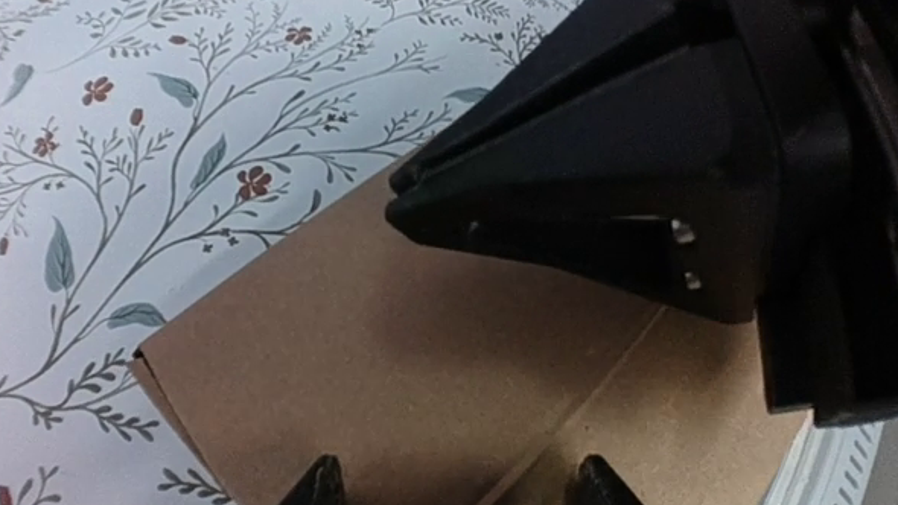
What is the projected distance from the fingertips to the paper box @ (419, 361) along the approach direction?

0.032 meters

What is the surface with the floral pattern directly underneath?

A brown cardboard box

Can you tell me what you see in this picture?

I see a brown cardboard box on a white surface patterned with branches, leaves and red flowers, with a black mechanical gripper-like device at the right.

Where do I need to move, side to side and up and down, to be pointing at the paper box @ (419, 361)?

Left: 0.010 meters, up: 0.005 meters

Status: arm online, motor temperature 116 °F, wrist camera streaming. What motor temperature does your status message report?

The status message reports a motor temperature of 116 °F.

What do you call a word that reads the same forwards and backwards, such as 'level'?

A word that reads the same in both directions is called a palindrome.

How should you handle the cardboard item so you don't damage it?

Grip it gently but securely, without squeezing hard enough to crush the cardboard.

